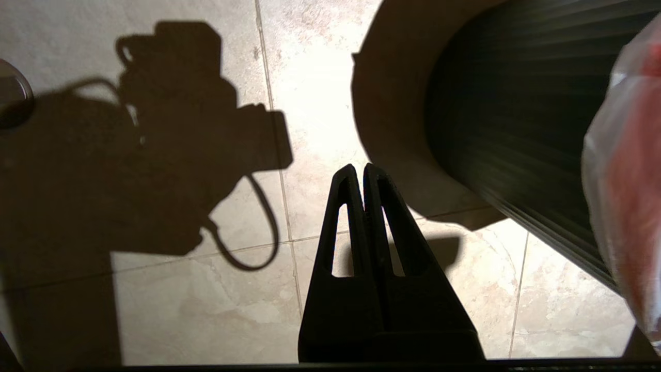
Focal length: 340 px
How far is the spot at (249, 214) from where the picture was taken? A rough figure will do.
about 36 cm

what is distance between the spot at (107, 203) and the spot at (59, 186)
A rough figure will do.
about 4 cm

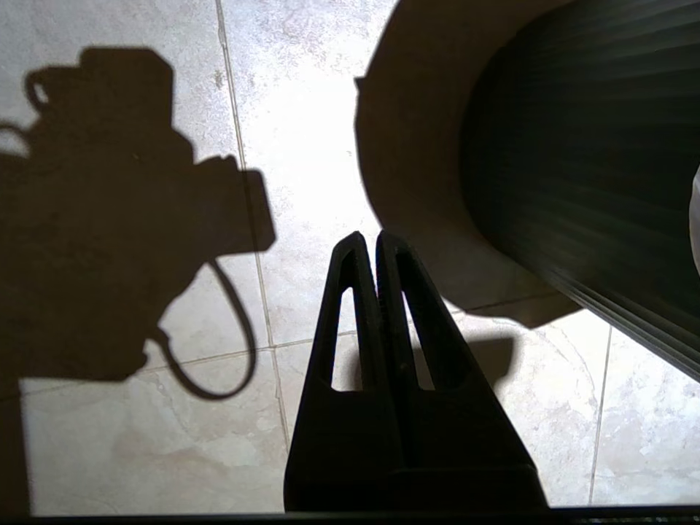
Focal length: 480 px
How far is the spot at (214, 231) from where the picture was taken? A rough figure will do.
about 34 cm

what is distance between the spot at (235, 122) and the spot at (319, 41)
A rough figure will do.
about 8 cm

